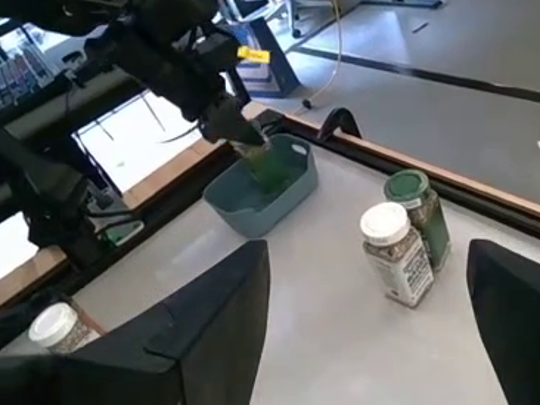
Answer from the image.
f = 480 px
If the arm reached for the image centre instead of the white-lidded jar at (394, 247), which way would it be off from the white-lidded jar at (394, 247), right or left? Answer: Left.
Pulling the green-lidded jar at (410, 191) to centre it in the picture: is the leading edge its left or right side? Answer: Left.
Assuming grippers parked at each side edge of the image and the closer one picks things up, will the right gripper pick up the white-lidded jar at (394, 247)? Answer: Yes.
